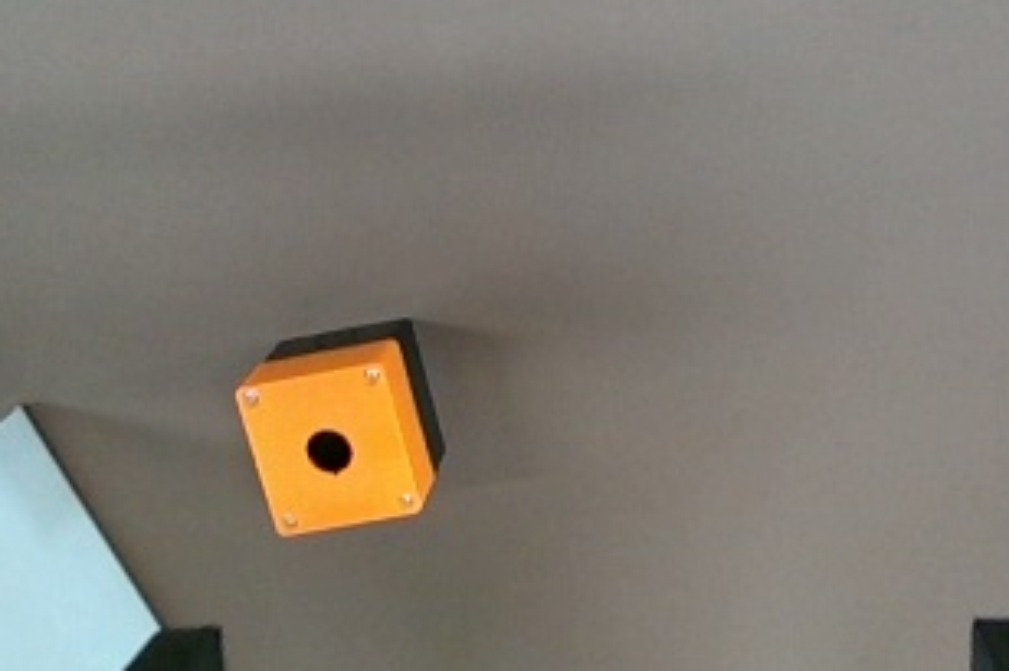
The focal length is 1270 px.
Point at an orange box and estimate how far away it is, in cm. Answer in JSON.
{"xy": [335, 407], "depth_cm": 58.8}
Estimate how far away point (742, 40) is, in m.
0.609
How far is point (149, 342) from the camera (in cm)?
64.9
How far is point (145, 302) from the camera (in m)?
0.644
